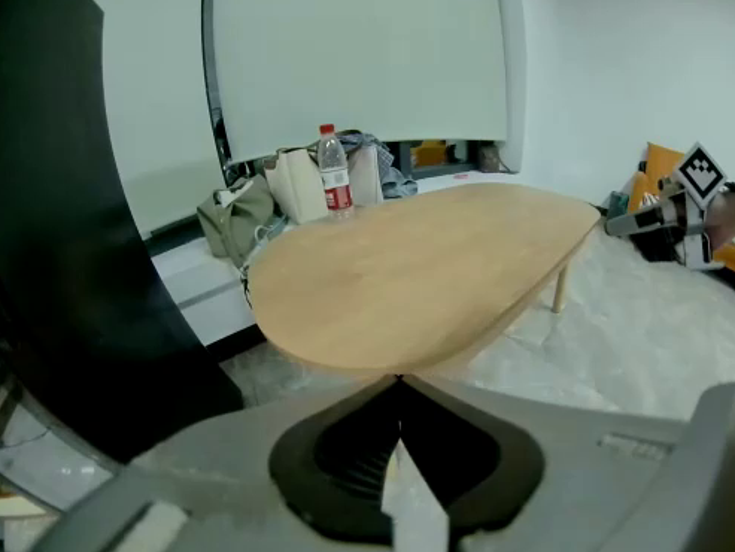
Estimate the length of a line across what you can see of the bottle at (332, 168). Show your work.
Physical size ≈ 18.0 cm
Edges: (326, 126), (339, 209)
Size in the image = √((339 − 326)² + (209 − 126)²) = 84 px
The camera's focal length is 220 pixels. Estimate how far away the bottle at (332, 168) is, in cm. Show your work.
Depth = focal length × physical size ÷ size in the image = 220 × 18.0 ÷ 84 = 47.1 cm
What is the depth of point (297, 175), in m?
0.624
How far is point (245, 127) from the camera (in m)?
0.671
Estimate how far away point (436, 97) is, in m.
0.996
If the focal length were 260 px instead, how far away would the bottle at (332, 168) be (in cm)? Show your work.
Depth = focal length × physical size ÷ size in the image = 260 × 18.0 ÷ 84 = 55.7 cm
